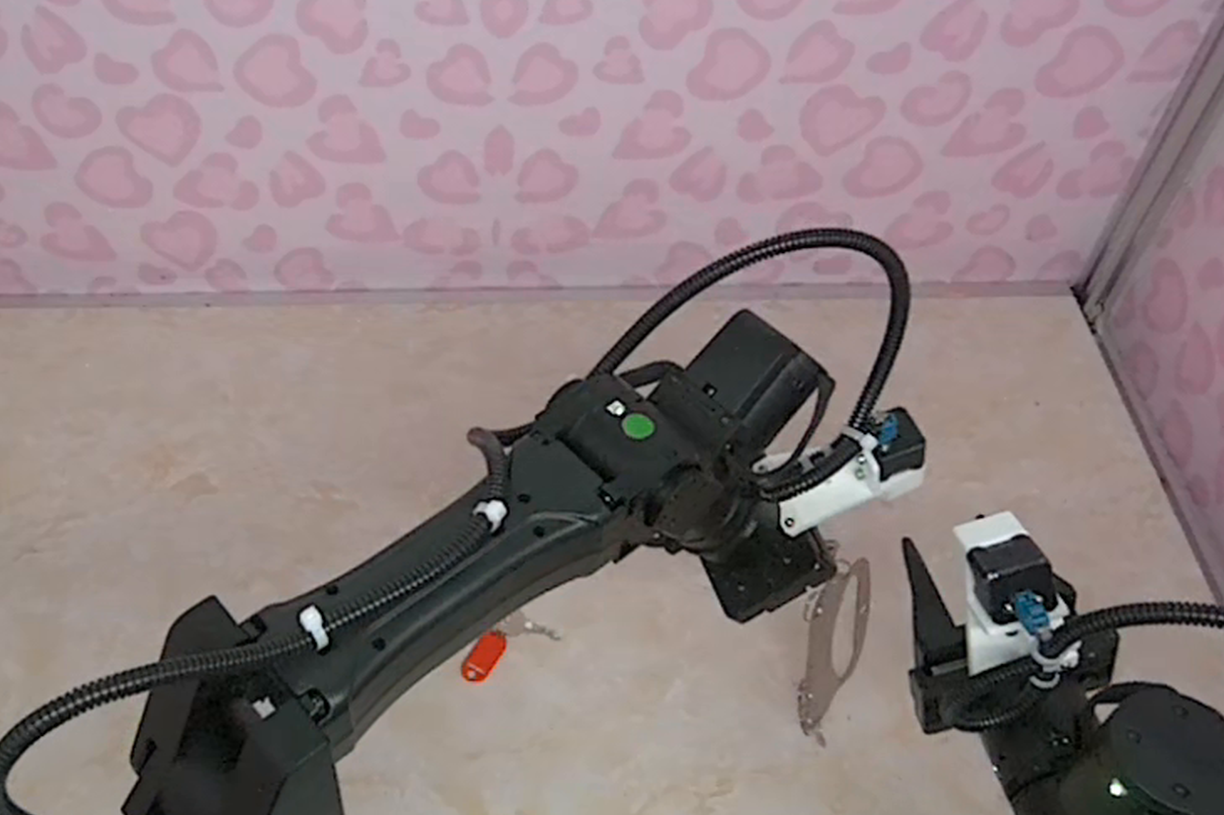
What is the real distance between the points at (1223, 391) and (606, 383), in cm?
75.6
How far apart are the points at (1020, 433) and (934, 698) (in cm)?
54.9
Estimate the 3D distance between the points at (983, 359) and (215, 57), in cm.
76.4
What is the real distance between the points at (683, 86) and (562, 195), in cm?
15.0
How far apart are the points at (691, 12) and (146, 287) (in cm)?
58.3
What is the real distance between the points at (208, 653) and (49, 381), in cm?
71.4
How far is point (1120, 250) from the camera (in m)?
1.193
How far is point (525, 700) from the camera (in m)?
0.965
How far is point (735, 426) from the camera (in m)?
0.648
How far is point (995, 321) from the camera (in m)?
1.215
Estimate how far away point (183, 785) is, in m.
0.562
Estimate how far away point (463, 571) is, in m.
0.562
